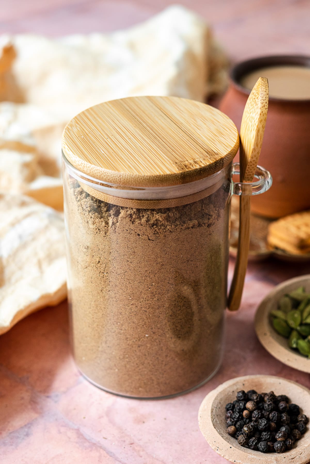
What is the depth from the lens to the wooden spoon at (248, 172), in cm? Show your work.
Edges: (259, 77), (228, 309)
True size across the line of sight ~ 11.4 cm
Apparent size = sqrt((259 - 228)**2 + (309 - 77)**2) = 234 px
Focal length ~ 1060 px
Depth = focal length * true size / apparent size = 1060 * 11.4 / 234 = 51.6 cm
